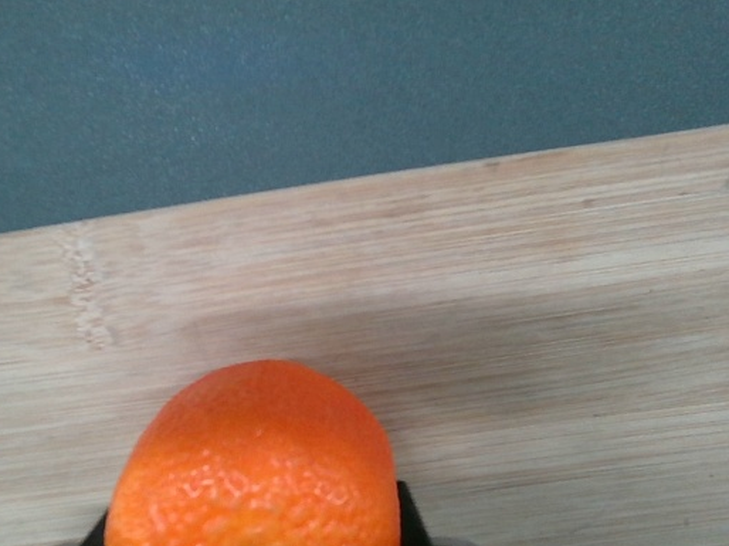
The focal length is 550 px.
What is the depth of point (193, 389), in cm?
12.8
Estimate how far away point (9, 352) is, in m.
0.152
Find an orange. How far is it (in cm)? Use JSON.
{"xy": [251, 528], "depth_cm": 10.3}
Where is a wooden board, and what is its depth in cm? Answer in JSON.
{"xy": [539, 315], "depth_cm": 14.6}
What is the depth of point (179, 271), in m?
0.147
